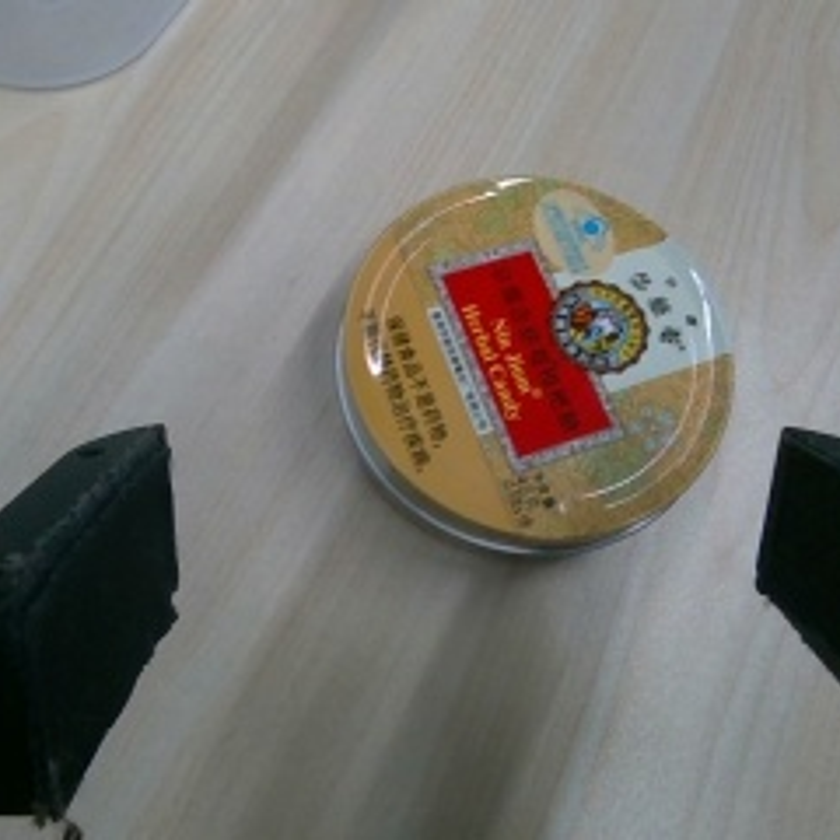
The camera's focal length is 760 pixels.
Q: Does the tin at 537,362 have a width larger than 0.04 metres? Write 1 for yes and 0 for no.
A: 1
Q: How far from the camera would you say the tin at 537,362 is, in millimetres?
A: 132
